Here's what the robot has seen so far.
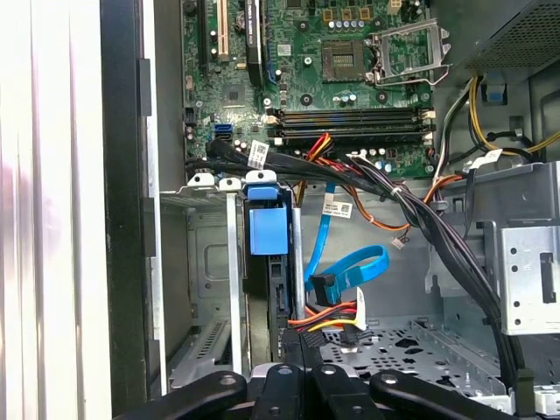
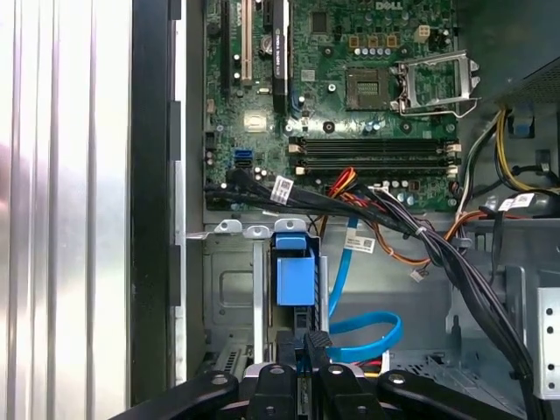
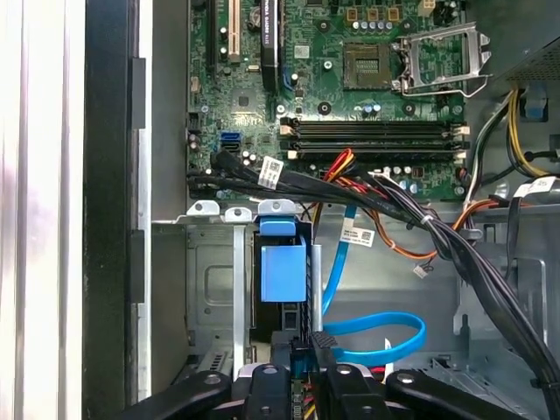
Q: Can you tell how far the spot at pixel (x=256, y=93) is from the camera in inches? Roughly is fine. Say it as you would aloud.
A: twelve inches
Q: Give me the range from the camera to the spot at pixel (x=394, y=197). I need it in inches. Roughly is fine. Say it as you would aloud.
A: ten inches
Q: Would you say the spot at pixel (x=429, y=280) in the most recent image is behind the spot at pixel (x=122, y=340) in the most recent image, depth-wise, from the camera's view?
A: yes
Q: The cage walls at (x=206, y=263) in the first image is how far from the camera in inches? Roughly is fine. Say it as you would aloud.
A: fourteen inches
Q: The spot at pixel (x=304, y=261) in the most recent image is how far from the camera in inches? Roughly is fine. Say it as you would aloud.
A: six inches
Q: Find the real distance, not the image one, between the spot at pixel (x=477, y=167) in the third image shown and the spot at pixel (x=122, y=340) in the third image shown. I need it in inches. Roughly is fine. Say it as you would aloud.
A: twelve inches
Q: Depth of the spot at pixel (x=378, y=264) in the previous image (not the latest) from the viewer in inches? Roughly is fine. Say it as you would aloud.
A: fourteen inches
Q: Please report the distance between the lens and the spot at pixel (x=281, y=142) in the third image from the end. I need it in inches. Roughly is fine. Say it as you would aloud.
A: thirteen inches
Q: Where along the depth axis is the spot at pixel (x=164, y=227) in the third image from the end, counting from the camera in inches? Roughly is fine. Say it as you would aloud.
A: eleven inches
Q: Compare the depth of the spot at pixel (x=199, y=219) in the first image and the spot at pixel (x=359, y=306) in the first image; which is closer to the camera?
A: the spot at pixel (x=359, y=306) in the first image
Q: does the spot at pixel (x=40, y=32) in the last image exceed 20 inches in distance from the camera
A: no
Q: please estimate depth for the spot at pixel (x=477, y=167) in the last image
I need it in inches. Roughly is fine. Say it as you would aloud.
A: twelve inches
